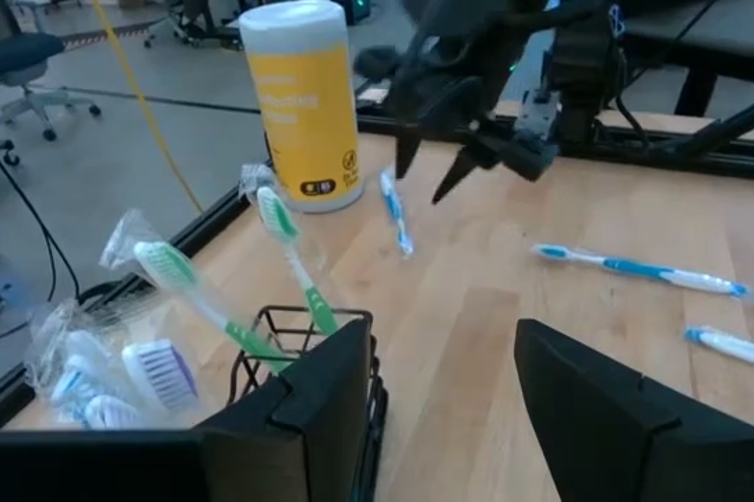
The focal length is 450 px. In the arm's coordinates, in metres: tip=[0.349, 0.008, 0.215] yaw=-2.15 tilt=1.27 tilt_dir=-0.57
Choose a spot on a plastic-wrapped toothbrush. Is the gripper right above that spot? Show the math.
Plastic-wrapped toothbrush: pixel (400, 223)
Going straight down, the gripper lands: below the image
Error right in the image ~ -0.016 m
Error up in the image ~ 0.353 m
Image right, in the arm's axes = (cos(yaw), sin(yaw)) = (cos(-2.15), sin(-2.15)) = (-0.547, -0.837)
Image up, in the arm's axes = (-sin(yaw), cos(yaw)) = (0.837, -0.547)
Move = error right * image right + error up * image up = -0.016 * (-0.547, -0.837) + 0.353 * (0.837, -0.547) = (0.304, -0.180) m
Target = tip + move = (0.349, 0.008) + (0.304, -0.180) = (0.653, -0.172) m
Length of the move = sqrt(0.304**2 + (-0.180)**2) = 0.353 m
Lined up (within 0.02 m)? 0.353 >= 0.02, so no
